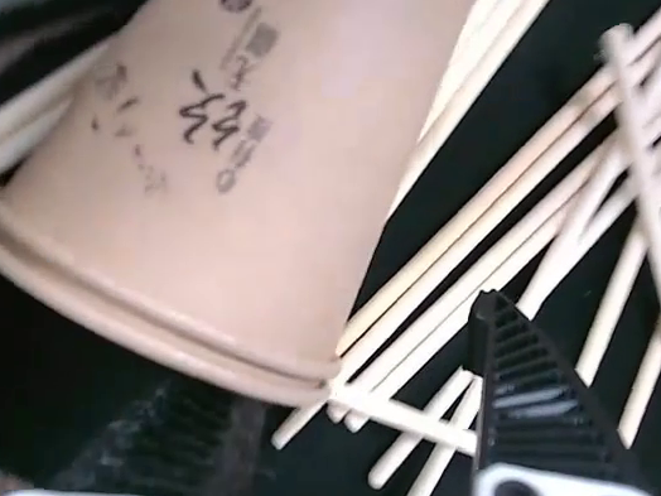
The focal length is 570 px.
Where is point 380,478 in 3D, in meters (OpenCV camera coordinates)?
(0.015, 0.070, 0.175)

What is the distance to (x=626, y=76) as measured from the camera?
17.2cm

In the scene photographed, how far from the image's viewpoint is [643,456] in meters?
0.203

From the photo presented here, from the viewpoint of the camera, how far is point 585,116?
17.5cm

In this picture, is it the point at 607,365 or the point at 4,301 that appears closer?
the point at 4,301

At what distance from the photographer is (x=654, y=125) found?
0.181 m

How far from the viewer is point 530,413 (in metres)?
0.096

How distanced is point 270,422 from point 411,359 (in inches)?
1.76

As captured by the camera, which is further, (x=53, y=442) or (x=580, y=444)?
(x=53, y=442)

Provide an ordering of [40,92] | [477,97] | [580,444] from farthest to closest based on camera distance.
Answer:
[477,97] → [40,92] → [580,444]

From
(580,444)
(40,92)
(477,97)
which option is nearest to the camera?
(580,444)

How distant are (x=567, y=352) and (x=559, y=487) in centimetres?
11.9

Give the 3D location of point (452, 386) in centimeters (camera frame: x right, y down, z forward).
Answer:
(3.7, 4.2, 17.5)

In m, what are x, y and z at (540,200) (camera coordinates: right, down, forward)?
(0.064, -0.015, 0.175)

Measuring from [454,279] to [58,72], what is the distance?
12.0 centimetres

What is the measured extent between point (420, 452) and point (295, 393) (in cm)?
8.5

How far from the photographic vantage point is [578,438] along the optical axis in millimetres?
90

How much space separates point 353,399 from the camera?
167 millimetres

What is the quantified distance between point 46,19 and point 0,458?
110 millimetres

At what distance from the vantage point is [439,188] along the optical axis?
167 mm

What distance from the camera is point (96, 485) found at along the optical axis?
82 mm

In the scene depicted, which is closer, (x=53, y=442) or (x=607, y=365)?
(x=53, y=442)
